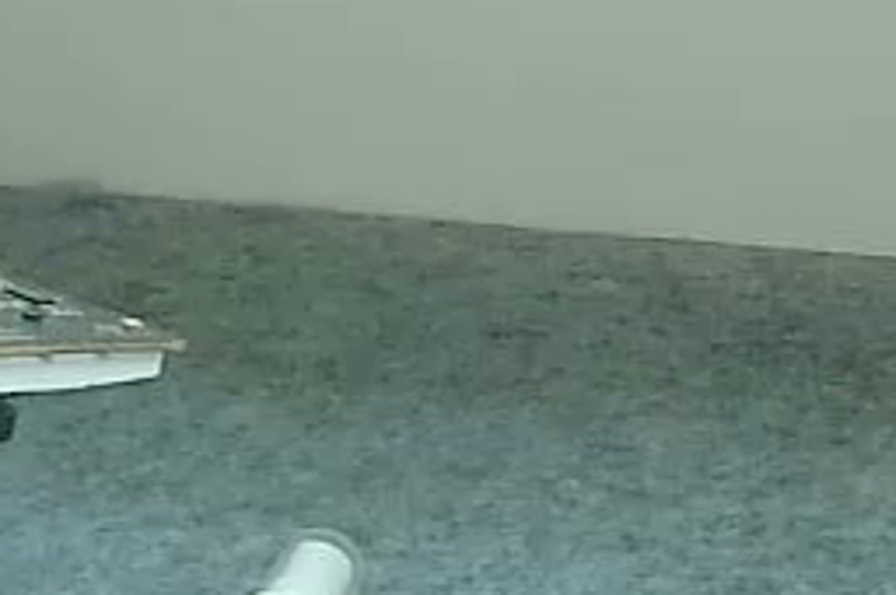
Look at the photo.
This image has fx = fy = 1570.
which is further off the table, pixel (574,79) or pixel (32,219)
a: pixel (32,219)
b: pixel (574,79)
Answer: b: pixel (574,79)
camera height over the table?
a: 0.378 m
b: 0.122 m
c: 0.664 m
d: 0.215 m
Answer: d: 0.215 m
